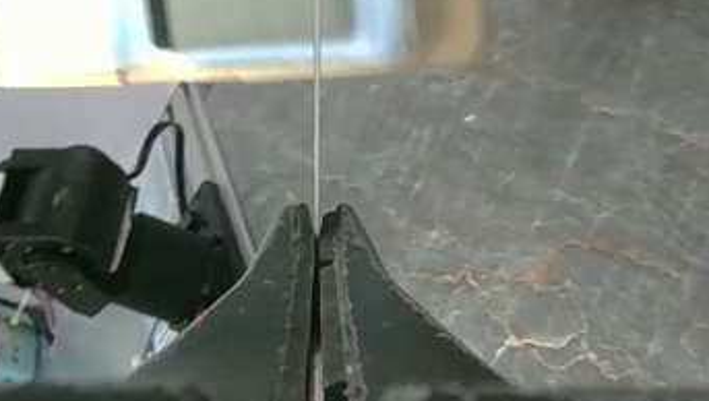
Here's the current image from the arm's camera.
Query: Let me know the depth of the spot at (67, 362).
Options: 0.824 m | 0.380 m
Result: 0.824 m
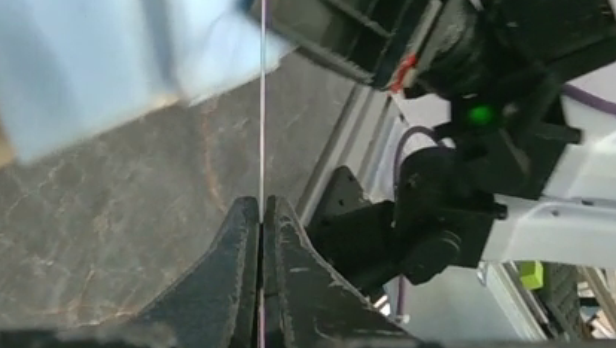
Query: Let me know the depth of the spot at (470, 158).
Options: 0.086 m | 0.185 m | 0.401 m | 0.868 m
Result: 0.401 m
